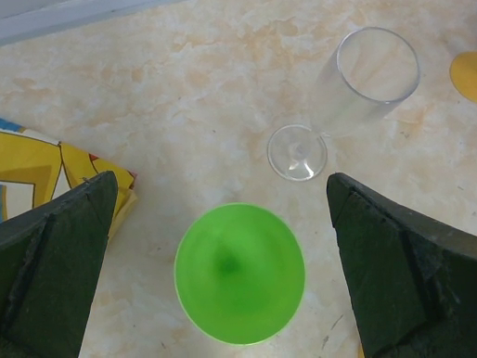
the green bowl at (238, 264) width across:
80mm
